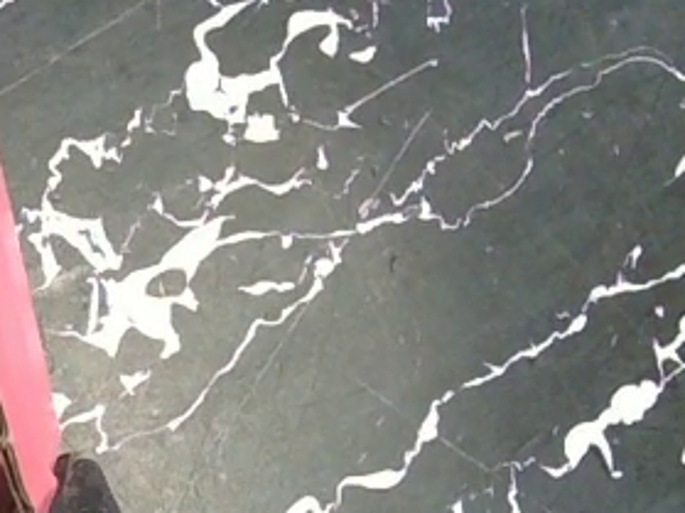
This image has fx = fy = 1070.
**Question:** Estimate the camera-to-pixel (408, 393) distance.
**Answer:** about 25.0 centimeters

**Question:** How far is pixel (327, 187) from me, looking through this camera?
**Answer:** about 24.9 centimeters

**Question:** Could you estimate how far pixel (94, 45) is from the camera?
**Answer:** about 23.3 centimeters

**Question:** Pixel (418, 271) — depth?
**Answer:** about 25.5 centimeters

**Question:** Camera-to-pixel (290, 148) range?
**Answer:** about 24.7 centimeters

